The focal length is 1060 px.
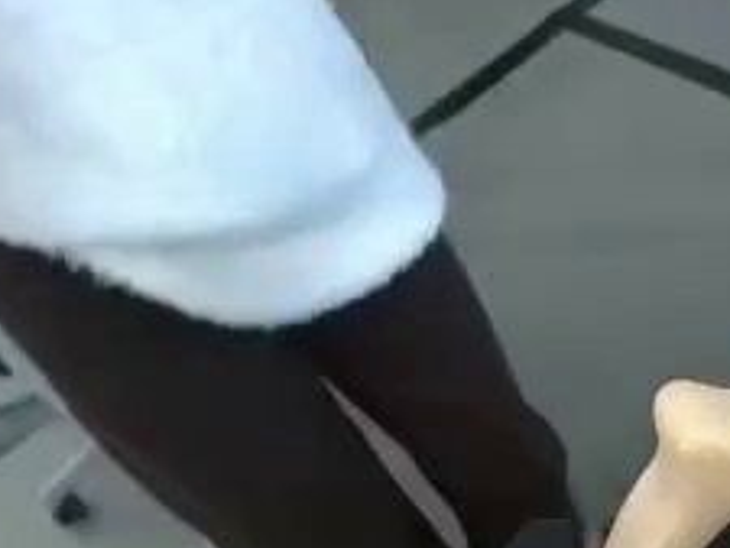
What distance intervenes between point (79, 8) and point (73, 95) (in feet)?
0.179

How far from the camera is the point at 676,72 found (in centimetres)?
226.7

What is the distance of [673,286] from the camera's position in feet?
6.067

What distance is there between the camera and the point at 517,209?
2.140 m

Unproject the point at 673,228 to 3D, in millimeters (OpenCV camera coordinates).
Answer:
(578, -85, 1946)

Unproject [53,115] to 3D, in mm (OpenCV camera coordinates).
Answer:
(-183, -93, 681)

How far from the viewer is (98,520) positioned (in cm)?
197.4

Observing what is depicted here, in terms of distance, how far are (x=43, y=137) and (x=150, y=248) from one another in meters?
0.108

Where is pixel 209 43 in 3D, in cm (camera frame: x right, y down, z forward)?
(-9.1, -13.8, 68.2)

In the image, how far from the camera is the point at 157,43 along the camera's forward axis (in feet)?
2.196

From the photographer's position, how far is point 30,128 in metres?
0.689

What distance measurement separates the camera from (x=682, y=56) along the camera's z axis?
2292mm

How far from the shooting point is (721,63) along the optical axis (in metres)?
2.228

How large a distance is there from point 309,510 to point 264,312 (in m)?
0.230

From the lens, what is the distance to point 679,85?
222.6 centimetres
